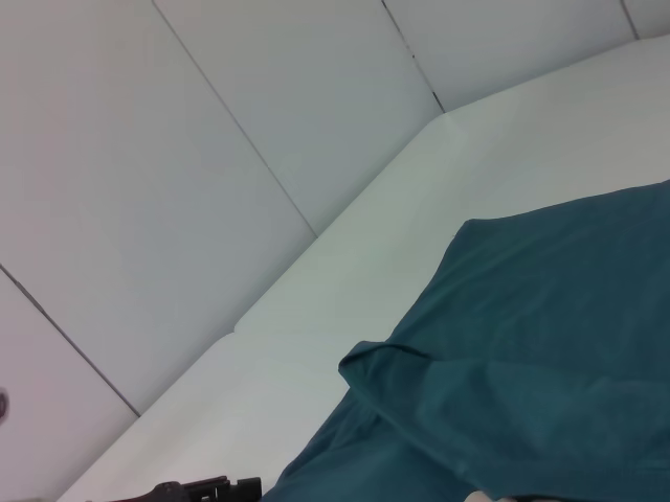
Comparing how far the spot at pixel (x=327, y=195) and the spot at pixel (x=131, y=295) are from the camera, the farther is the spot at pixel (x=327, y=195).
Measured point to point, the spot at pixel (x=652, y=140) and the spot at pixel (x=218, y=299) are 59.4 centimeters apart.
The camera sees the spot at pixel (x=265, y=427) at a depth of 61.4 centimeters.
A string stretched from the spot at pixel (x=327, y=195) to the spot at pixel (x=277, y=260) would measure 14.7 centimeters.
